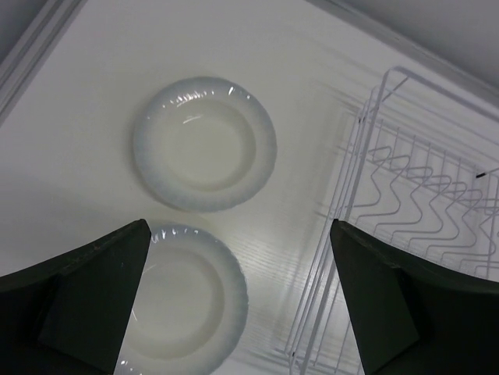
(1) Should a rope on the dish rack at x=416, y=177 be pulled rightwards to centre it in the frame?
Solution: No
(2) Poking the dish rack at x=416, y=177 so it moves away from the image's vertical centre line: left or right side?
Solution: Left
